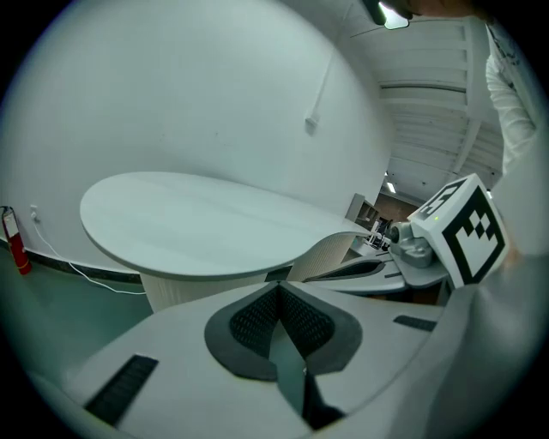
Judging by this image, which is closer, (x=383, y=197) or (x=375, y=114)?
(x=375, y=114)

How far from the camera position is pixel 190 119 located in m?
0.439

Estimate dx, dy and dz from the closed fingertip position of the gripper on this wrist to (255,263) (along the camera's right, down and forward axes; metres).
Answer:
(-0.030, -0.008, 0.016)

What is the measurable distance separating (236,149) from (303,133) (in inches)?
18.17

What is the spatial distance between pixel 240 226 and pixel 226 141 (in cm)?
58.4

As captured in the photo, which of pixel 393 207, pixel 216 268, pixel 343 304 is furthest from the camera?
pixel 393 207

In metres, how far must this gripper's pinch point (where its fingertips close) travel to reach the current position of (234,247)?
0.066

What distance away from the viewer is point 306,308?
0.225ft

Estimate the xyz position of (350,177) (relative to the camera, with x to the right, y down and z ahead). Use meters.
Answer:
(0.778, -0.435, 1.225)

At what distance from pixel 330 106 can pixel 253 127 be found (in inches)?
26.38

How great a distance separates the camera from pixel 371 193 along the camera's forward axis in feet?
5.467

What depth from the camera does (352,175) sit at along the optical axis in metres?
1.221

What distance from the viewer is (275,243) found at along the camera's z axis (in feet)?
0.592

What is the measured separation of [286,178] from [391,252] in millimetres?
791

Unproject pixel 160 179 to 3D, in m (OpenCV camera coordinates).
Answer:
(-0.324, -0.110, 0.282)

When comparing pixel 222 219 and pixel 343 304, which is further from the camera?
pixel 222 219

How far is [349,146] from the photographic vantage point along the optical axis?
1.031 meters

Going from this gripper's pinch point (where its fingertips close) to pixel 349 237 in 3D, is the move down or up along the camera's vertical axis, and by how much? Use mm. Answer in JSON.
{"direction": "down", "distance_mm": 59}

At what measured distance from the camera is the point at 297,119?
69.4 centimetres

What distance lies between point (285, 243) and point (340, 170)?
1.186 meters

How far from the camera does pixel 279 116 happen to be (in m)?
0.636

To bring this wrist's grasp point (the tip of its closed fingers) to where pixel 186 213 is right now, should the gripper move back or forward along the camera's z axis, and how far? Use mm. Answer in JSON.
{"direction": "forward", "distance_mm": 58}

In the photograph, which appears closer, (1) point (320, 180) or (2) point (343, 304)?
(2) point (343, 304)

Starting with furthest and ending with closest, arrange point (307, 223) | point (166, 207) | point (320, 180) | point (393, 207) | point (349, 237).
point (393, 207) > point (320, 180) > point (349, 237) > point (307, 223) > point (166, 207)

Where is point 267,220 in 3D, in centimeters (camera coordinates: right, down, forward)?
(-1.9, 0.4, 26.2)

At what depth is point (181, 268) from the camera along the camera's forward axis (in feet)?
0.276

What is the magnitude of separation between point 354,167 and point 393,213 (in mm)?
5391
